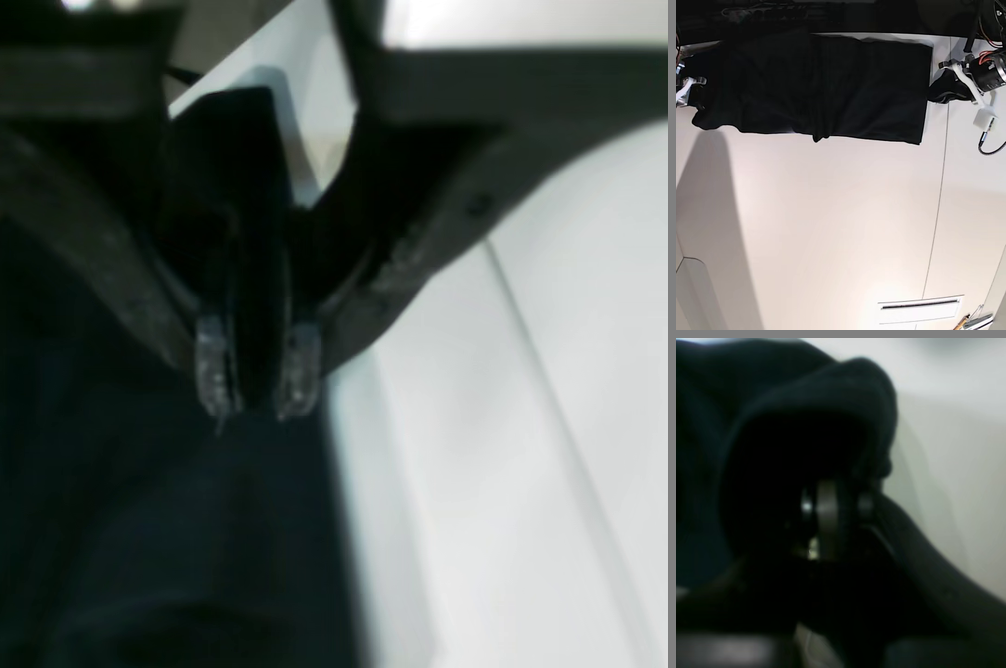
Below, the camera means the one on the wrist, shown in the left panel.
<question>For this image, determine the depth of the point at (268, 474).
(a) 9.6 cm
(b) 36.9 cm
(c) 23.6 cm
(d) 15.0 cm</question>
<answer>d</answer>
<question>For this image, determine the depth of the point at (615, 587).
(a) 5.6 cm
(b) 12.1 cm</question>
<answer>b</answer>
<question>For this image, determine the depth of the point at (465, 482).
(a) 13.1 cm
(b) 4.5 cm
(c) 22.5 cm
(d) 7.7 cm</question>
<answer>a</answer>
<question>For this image, determine the depth of the point at (79, 312).
(a) 8.3 cm
(b) 5.6 cm
(c) 18.4 cm
(d) 12.4 cm</question>
<answer>c</answer>
<question>For this image, determine the depth of the point at (574, 521).
(a) 12.3 cm
(b) 6.4 cm</question>
<answer>a</answer>
<question>For this image, determine the depth of the point at (336, 105).
(a) 14.6 cm
(b) 22.3 cm</question>
<answer>a</answer>
<question>is the camera less than 25 cm away from the point at (540, 503)
(a) Yes
(b) No</question>
<answer>a</answer>
<question>How far apart are the point at (79, 312) and the point at (268, 474) in real space, point to point?
(a) 6.4 cm
(b) 10.5 cm</question>
<answer>b</answer>
